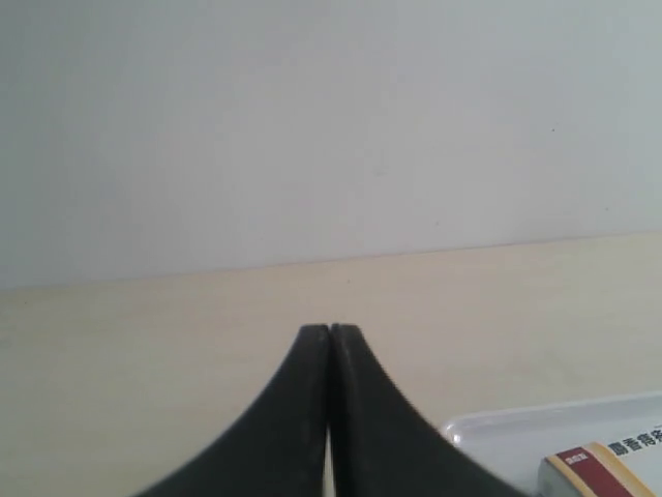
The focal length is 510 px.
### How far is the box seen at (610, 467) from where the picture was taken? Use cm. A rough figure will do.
~27cm

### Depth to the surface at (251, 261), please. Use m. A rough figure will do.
~0.71m

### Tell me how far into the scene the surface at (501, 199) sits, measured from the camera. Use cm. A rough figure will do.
~70cm

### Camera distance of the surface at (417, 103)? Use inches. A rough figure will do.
~25in

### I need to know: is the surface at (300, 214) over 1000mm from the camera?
No

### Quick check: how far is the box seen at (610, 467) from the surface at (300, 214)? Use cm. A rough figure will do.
~48cm

